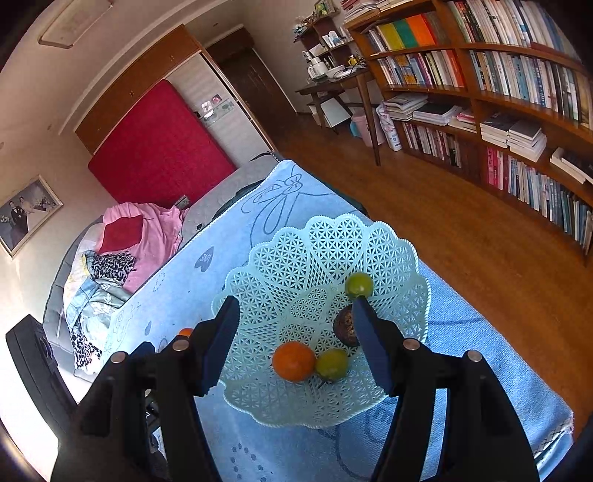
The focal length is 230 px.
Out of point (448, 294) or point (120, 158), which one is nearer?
point (448, 294)

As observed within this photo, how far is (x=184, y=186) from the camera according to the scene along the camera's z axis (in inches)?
111.14

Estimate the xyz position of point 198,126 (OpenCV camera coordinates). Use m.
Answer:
(-1.243, -1.516, 2.507)

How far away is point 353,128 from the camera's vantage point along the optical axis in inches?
86.04

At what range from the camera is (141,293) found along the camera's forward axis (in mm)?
567

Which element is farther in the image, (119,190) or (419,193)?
(119,190)

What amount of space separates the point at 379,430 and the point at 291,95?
206.70 inches

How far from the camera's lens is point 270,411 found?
13.7 centimetres

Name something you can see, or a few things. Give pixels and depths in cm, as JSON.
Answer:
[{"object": "orange tomato", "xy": [294, 360], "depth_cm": 17.5}, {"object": "dark round fruit", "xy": [344, 326], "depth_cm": 18.8}]

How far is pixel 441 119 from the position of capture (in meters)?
0.996

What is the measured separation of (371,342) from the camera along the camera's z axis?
0.084 metres

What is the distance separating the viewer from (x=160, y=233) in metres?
1.686

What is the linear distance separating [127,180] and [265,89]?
3.687 meters

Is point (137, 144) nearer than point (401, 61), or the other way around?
point (401, 61)

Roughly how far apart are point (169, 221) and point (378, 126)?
2.107 metres

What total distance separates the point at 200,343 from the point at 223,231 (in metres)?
0.459

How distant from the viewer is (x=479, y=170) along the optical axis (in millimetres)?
953

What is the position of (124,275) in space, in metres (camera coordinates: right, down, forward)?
(-1.043, 0.201, 1.113)
